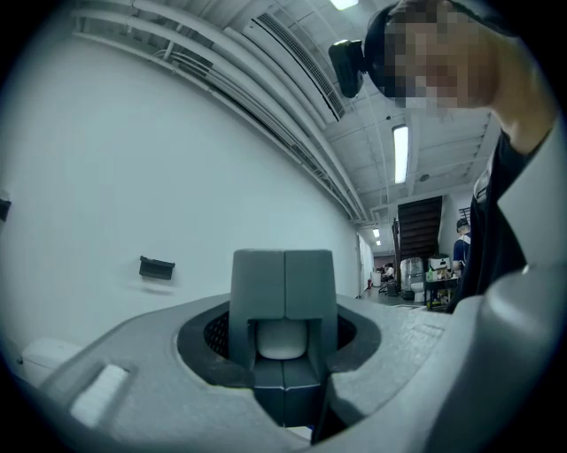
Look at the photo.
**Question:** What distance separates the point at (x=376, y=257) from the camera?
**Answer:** 4.62 m

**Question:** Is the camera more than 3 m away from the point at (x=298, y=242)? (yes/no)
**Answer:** No

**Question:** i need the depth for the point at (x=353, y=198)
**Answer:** 2.56 m

